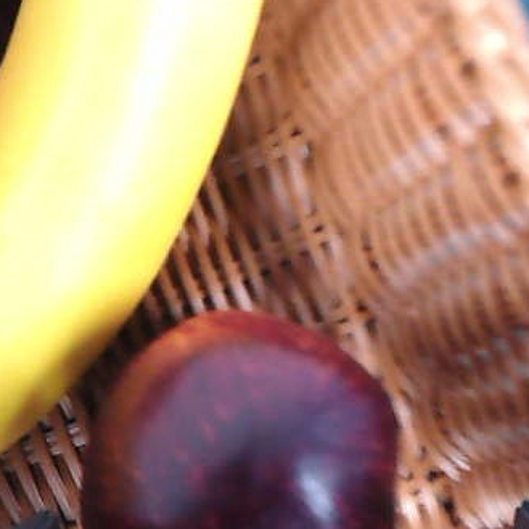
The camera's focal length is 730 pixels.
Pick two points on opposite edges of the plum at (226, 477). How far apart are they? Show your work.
True span ≈ 5.5 cm
Endpoints: (84, 474), (396, 482)
Span in the image = √((396 − 84)² + (482 − 474)²) = 312 px
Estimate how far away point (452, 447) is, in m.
0.169
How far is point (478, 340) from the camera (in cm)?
15.0
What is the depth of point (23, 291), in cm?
13.0
